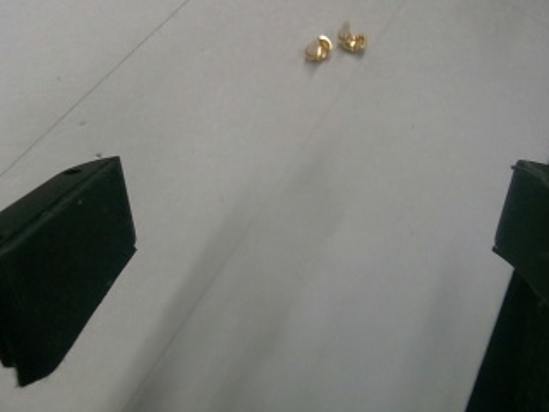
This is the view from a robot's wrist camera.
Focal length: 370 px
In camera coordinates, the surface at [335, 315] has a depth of 14 centimeters.
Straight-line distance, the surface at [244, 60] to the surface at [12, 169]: 11 centimeters.
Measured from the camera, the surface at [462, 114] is 18 centimeters away.
